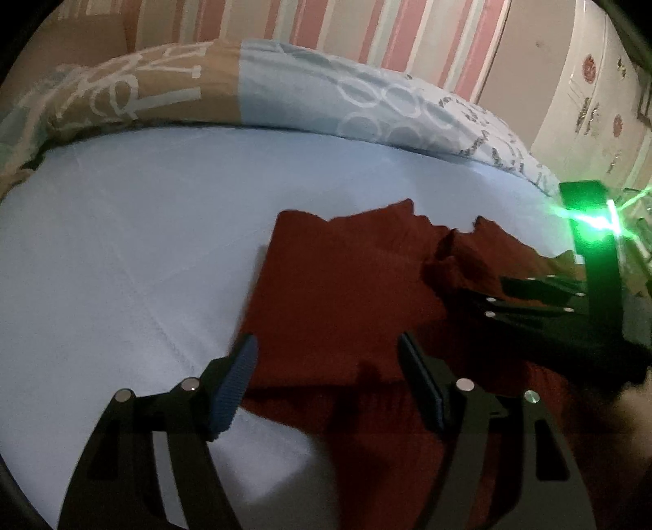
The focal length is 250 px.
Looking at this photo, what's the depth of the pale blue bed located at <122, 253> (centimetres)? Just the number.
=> 17.1
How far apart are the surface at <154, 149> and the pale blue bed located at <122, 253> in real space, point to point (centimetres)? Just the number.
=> 24.8
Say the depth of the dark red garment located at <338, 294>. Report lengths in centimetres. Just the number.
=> 16.8
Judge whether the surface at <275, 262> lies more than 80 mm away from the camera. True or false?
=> True.
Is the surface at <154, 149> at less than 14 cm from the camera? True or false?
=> False.
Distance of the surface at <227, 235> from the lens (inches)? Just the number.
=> 8.3
